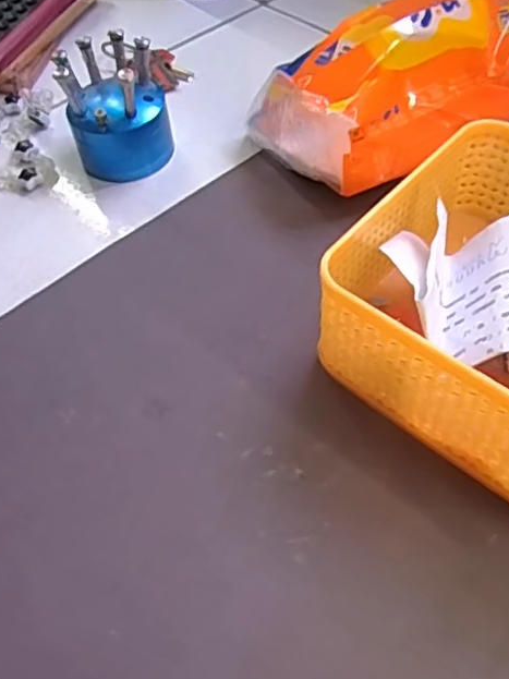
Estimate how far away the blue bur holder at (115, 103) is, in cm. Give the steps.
Endpoints: (86, 37), (130, 182)
True size ~ 9.0 cm
Apparent size = sqrt((130 - 86)**2 + (182 - 37)**2) = 152 px
Focal length ~ 640 px
Depth = focal length * true size / apparent size = 640 * 9.0 / 152 = 37.9 cm
